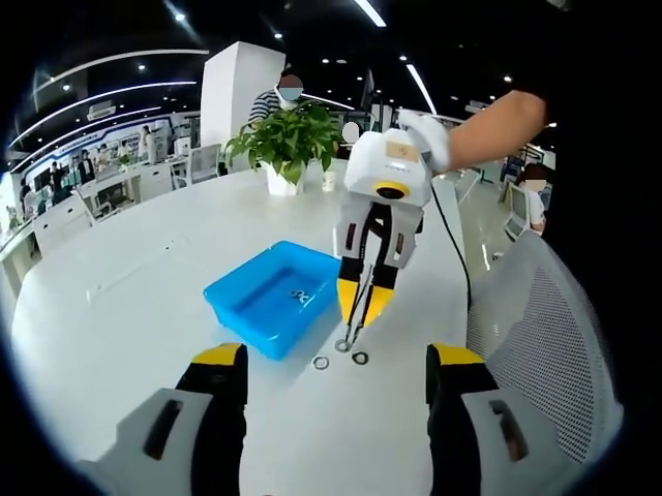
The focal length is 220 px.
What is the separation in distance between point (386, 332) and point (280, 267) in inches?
7.84

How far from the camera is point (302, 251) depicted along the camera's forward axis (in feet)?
1.13

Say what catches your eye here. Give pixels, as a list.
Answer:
- tweezers (357, 313)

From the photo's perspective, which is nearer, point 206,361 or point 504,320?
point 206,361

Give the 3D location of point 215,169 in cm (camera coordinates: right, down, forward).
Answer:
(-145.4, -96.7, 225.5)

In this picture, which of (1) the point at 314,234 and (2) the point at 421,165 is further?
(1) the point at 314,234

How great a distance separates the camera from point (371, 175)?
0.15m

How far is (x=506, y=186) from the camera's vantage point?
12.581ft

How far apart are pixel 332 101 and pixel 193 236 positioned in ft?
17.29

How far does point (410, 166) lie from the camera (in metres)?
0.14

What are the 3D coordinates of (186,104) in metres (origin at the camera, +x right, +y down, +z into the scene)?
(-3.602, -3.510, 3.498)

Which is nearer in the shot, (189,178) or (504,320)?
(504,320)

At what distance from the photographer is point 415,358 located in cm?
23.4

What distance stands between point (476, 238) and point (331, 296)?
9.368 ft

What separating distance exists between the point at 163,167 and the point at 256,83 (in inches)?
73.85

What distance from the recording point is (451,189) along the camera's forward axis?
1.10 metres

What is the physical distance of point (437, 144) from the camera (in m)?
0.14

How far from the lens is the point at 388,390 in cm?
19.7
